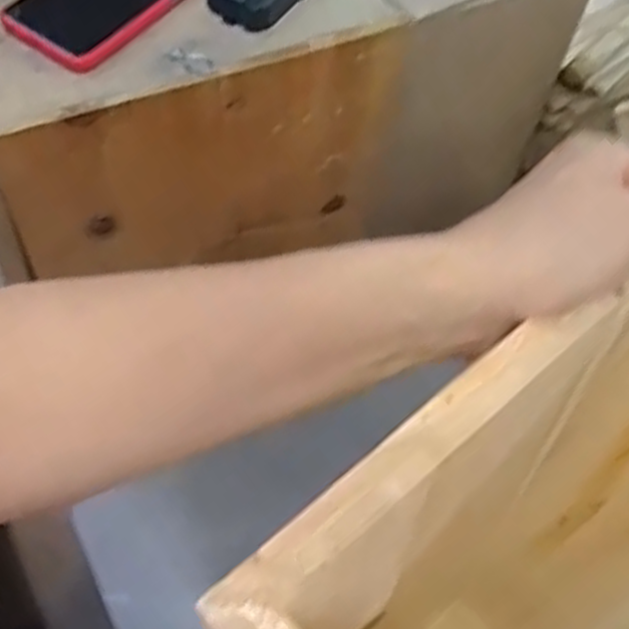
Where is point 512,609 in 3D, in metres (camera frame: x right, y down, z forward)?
(0.150, 0.225, 0.611)

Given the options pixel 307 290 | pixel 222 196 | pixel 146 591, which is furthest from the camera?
pixel 146 591

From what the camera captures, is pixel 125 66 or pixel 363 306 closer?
pixel 363 306

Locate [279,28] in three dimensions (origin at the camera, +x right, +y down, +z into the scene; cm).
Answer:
(-2.4, -19.3, 54.4)

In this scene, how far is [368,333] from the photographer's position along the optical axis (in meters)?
0.30

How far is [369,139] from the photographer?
24.21 inches

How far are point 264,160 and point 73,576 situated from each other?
3.145 ft

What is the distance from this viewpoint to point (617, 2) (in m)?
0.76

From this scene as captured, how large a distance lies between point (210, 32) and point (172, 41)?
0.095 ft

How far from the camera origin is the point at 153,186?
21.51 inches

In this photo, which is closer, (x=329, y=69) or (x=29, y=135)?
(x=29, y=135)

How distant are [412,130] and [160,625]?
45.1cm

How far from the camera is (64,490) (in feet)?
0.96

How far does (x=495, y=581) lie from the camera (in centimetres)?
61.0

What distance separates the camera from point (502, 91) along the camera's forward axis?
66.4 cm

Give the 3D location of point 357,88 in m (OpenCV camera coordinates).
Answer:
(0.030, -0.158, 0.564)

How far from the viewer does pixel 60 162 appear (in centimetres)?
49.4

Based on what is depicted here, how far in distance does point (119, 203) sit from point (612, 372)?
33.1 cm

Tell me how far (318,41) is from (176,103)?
102mm

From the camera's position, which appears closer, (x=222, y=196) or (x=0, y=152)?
(x=0, y=152)

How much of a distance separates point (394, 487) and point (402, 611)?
0.42 meters

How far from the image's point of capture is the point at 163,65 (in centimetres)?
51.5

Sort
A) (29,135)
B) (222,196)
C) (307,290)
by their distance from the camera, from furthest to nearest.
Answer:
(222,196)
(29,135)
(307,290)
